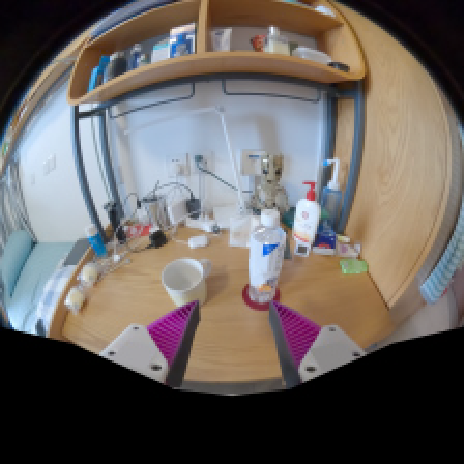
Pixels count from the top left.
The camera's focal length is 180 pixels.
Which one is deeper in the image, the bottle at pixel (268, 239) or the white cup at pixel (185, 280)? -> The white cup is deeper.
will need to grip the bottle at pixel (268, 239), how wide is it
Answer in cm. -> Something like 5.6 cm.
